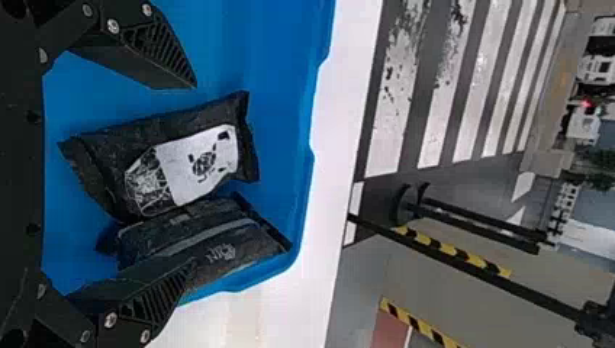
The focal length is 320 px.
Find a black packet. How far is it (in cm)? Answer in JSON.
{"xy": [116, 158], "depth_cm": 21.6}
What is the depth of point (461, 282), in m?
2.137
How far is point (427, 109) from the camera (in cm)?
231.9
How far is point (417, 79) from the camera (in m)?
2.093
